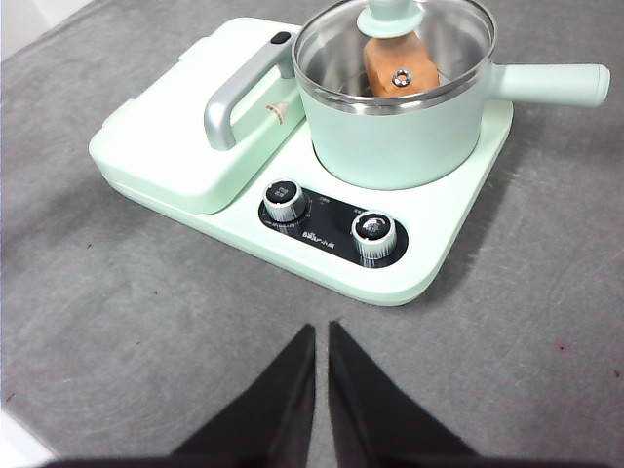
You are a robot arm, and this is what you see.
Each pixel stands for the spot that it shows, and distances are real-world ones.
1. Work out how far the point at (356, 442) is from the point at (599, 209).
approx. 40.0 centimeters
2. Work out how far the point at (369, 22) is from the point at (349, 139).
approx. 8.6 centimeters
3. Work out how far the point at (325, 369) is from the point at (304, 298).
approx. 6.7 centimeters
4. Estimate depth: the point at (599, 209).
approx. 39.2 centimeters
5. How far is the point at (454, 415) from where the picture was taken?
approx. 31.1 centimeters
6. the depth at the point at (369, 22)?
approx. 32.7 centimeters
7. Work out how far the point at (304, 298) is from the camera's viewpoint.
approx. 38.6 centimeters
